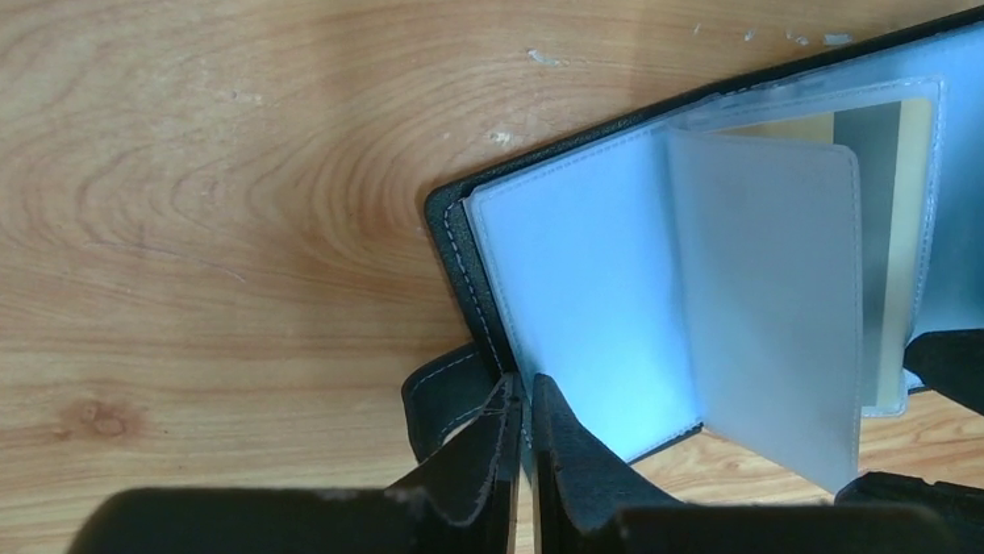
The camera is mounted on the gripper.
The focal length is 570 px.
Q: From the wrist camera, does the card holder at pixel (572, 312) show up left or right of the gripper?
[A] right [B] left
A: [A] right
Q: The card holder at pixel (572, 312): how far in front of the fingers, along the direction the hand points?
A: 1.0 cm
